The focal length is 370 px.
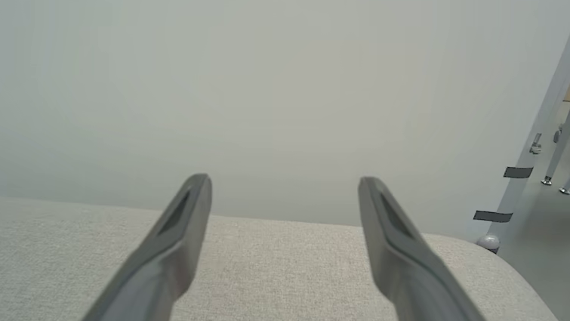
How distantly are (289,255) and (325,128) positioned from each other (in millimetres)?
267

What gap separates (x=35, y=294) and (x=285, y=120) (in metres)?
0.415

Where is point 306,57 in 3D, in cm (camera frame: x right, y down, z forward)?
(3.4, -15.9, 56.7)

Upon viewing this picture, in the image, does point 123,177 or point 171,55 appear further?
point 123,177

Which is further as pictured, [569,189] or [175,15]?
[569,189]

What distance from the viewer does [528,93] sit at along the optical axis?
1.897ft

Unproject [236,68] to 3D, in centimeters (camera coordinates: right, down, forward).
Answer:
(-7.6, -14.6, 58.0)

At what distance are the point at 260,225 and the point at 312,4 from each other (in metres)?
0.323

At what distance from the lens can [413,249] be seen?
8.2 centimetres

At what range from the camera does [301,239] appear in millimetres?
453

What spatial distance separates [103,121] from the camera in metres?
0.634

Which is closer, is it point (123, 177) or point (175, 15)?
point (175, 15)

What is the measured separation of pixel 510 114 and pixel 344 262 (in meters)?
0.391

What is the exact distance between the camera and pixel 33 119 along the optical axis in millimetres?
641

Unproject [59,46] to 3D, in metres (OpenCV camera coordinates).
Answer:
(-0.365, -0.185, 0.576)

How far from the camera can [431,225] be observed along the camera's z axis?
0.700m

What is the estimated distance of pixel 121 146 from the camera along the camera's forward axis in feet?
2.155

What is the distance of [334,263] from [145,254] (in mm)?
358

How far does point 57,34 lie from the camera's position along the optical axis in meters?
0.567

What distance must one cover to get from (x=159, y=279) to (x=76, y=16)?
615mm

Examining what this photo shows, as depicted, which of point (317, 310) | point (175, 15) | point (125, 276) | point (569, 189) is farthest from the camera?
point (569, 189)

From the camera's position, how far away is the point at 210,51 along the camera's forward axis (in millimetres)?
569

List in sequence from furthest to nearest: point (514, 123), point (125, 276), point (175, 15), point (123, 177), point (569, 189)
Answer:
point (569, 189) → point (123, 177) → point (514, 123) → point (175, 15) → point (125, 276)
